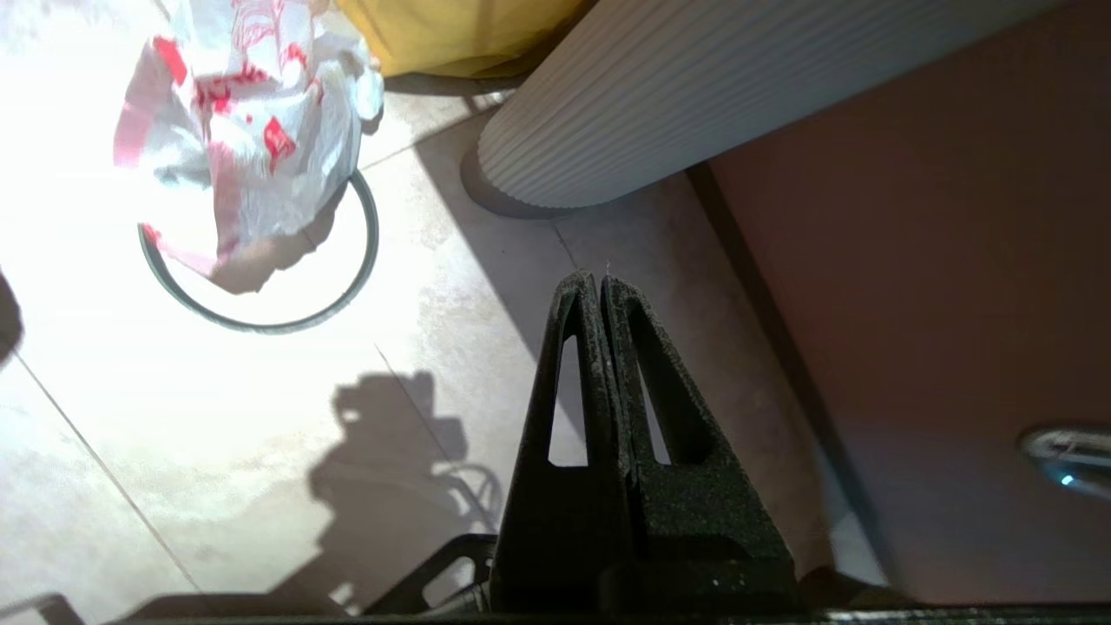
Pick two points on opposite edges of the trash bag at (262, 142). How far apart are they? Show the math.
Real span ≈ 20.0 cm
Endpoints: (145, 45), (329, 197)
Span in pixels = √((329 − 145)² + (197 − 45)²) = 239 px
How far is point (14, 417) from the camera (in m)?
0.567
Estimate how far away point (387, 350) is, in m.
0.727
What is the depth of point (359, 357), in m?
0.712
